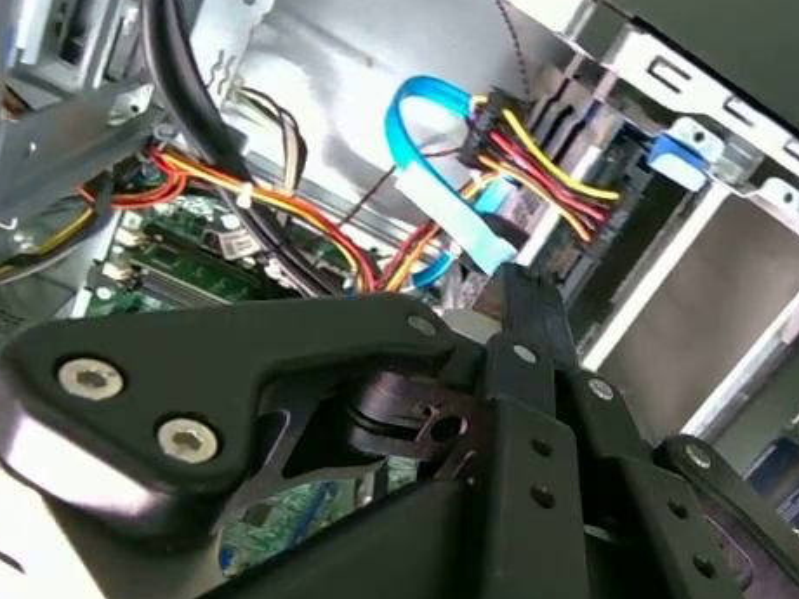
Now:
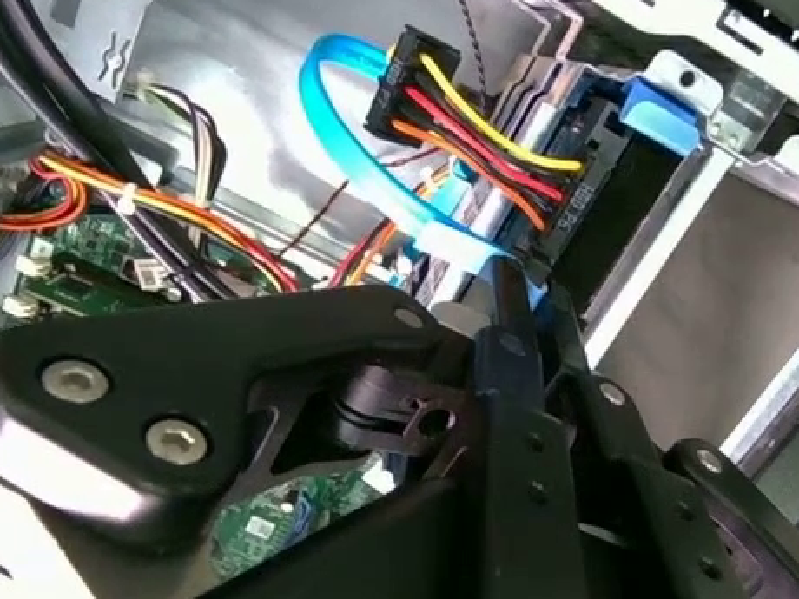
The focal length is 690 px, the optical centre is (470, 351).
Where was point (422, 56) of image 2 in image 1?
[504, 110]
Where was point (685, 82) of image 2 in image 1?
[697, 139]
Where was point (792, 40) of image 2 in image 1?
[776, 119]
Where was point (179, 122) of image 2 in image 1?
[257, 116]
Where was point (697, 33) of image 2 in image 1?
[709, 112]
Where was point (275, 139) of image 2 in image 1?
[329, 127]
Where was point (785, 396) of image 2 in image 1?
[757, 363]
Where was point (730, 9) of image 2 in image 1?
[733, 97]
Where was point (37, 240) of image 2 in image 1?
[128, 213]
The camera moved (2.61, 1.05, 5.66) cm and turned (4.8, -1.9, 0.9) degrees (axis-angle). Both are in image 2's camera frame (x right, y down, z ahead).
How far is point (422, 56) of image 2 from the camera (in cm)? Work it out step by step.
Same point in image 1: (504, 110)
Lens distortion: small
Corrected for the turn = (504, 110) rotated by (-4.8, 1.9, -0.9) degrees = (523, 172)
Disparity in y = 172 - 56 = 116 px
Pixels from centre = 172 - 351 = -179 px
Depth = (focal length * move down - pixels from centre * move ahead) / disparity = (690 * 1.05 - (-179) * 5.66) / 116 = (724.5 - (-1013.14)) / 116 = 1737.64 / 116 = 15.0 cm
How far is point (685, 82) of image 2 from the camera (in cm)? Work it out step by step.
Same point in image 1: (697, 139)
Lens distortion: small
Corrected for the turn = (697, 139) rotated by (-4.8, 1.9, -0.9) degrees = (714, 195)
Disparity in y = 195 - 82 = 113 px
Pixels from centre = 195 - 351 = -156 px
Depth = (focal length * move down - pixels from centre * move ahead) / disparity = (690 * 1.05 - (-156) * 5.66) / 113 = (724.5 - (-882.96)) / 113 = 1607.46 / 113 = 14.2 cm
